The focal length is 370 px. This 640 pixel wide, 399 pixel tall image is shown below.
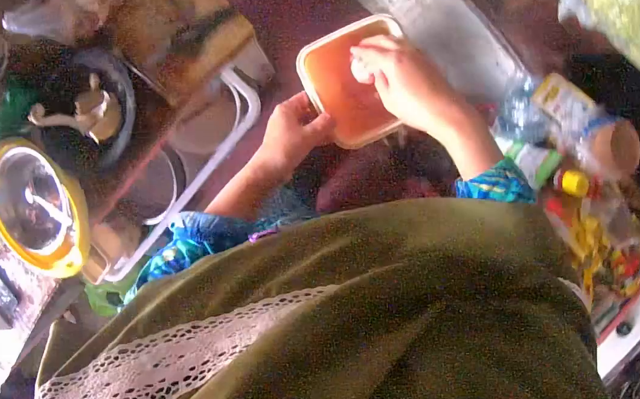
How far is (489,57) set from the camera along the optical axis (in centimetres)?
81.4

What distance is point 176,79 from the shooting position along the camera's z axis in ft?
1.71

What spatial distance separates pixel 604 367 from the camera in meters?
0.70

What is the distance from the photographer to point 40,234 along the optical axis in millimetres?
527

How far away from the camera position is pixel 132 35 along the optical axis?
0.48 m

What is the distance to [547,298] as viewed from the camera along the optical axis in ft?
0.87

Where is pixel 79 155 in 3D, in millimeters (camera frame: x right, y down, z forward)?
(-387, -77, 510)

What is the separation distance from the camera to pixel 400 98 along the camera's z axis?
0.34m

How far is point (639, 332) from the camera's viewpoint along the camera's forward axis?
66.6 cm

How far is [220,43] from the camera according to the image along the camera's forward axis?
1.713ft
